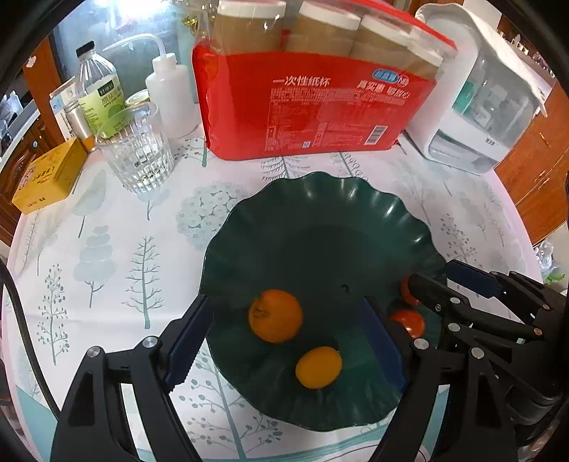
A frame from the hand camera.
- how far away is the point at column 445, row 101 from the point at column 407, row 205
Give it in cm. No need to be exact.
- 18 cm
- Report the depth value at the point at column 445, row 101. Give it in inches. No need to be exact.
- 8 in
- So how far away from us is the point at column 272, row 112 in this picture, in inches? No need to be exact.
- 7 in
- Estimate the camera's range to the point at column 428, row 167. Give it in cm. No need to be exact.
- 30 cm
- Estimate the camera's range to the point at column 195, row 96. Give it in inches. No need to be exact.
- 10 in
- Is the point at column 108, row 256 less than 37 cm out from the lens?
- yes
